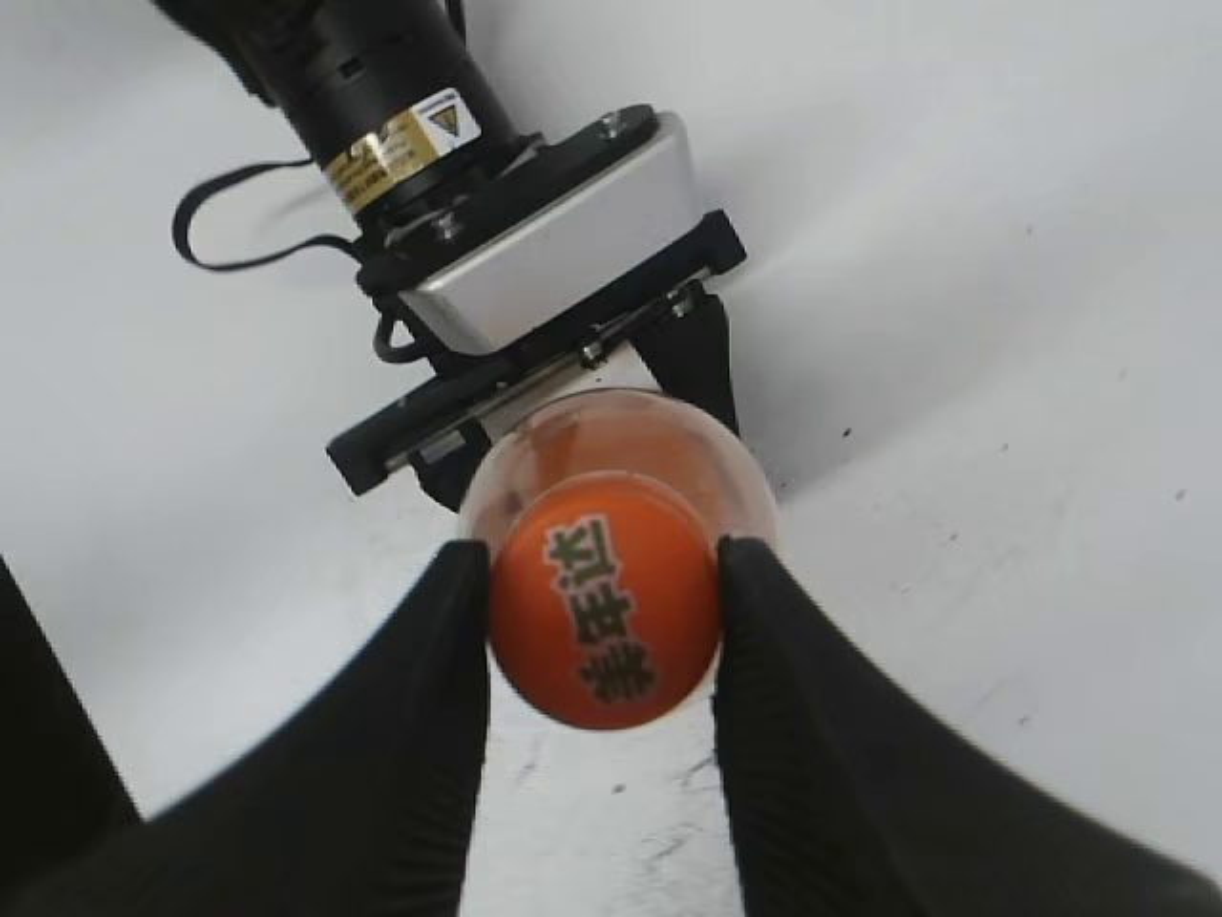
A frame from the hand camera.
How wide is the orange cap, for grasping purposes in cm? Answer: The real width of the orange cap is roughly 2.6 centimeters.
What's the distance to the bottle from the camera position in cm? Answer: From where the picture was taken, the bottle is about 10.9 centimeters away.
